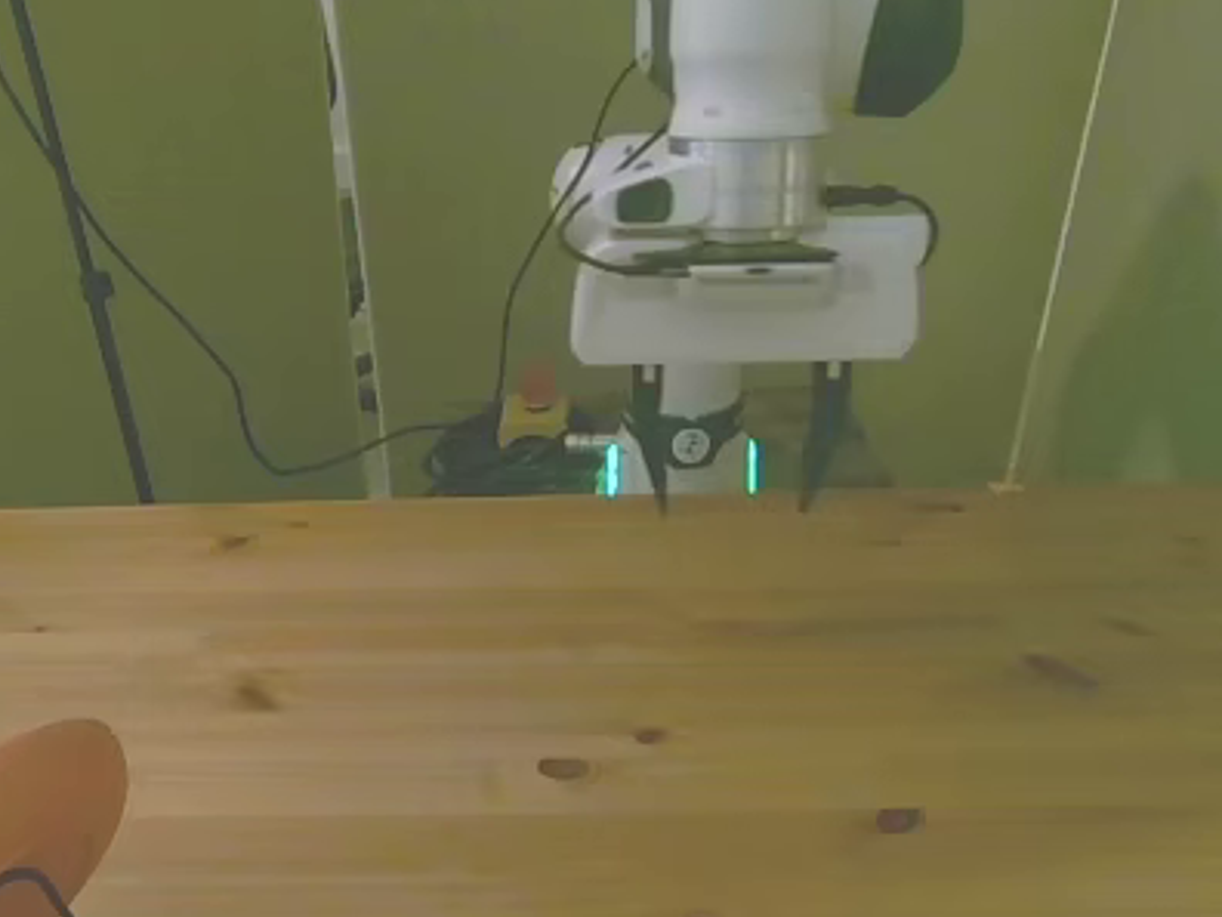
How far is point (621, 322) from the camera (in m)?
0.691
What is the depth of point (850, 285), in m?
0.676
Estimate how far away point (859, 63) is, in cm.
68.1
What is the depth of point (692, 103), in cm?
63.5
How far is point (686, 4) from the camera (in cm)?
61.6
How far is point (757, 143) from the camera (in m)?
0.623
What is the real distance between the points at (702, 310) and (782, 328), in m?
0.047
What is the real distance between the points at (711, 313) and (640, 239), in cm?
6.0
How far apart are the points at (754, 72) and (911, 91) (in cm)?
13.6
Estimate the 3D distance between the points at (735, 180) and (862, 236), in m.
0.084
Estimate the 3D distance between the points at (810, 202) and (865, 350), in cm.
9.4
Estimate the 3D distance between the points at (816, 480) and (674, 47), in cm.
25.9
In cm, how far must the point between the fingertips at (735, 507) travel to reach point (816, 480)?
5.2
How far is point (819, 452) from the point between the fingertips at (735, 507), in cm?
6.2
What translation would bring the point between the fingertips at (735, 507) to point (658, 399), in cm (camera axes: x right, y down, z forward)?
-5.3, -6.2, -3.7
